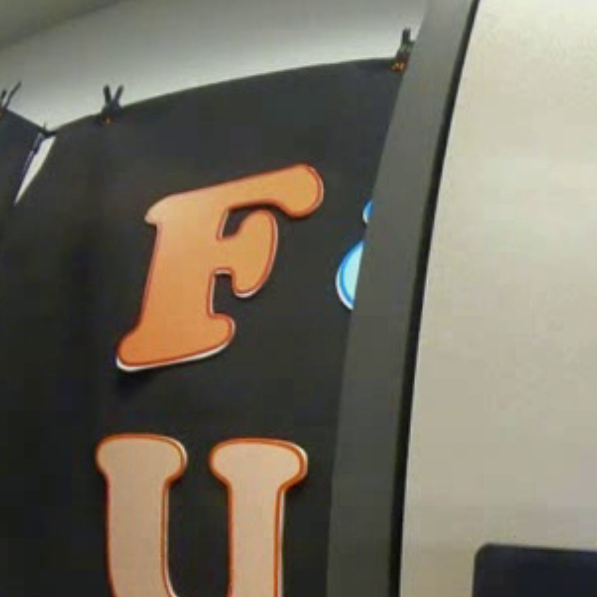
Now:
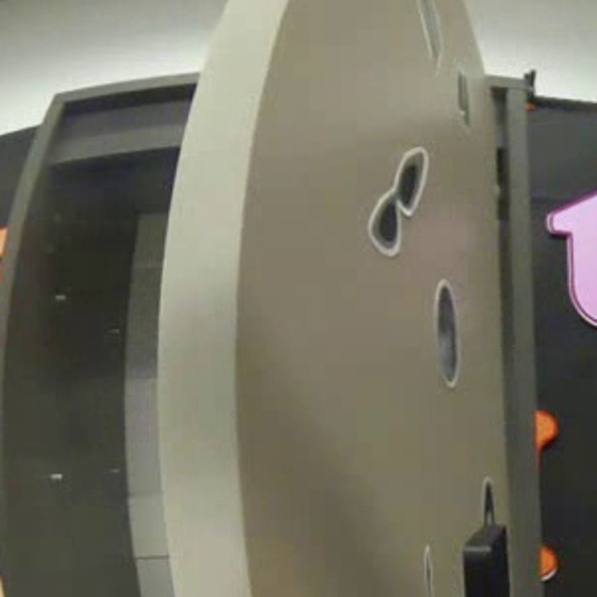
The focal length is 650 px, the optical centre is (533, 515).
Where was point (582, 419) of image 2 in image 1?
out of view
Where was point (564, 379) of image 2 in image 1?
out of view
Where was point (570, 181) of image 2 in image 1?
out of view
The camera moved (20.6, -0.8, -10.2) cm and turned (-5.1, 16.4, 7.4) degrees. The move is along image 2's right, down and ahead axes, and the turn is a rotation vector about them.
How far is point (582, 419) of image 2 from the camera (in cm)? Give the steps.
In image 1: out of view, so can't triangulate
Estimated depth ≈ 93.7 cm
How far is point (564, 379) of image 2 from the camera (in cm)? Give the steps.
In image 1: out of view, so can't triangulate
Estimated depth ≈ 92.4 cm
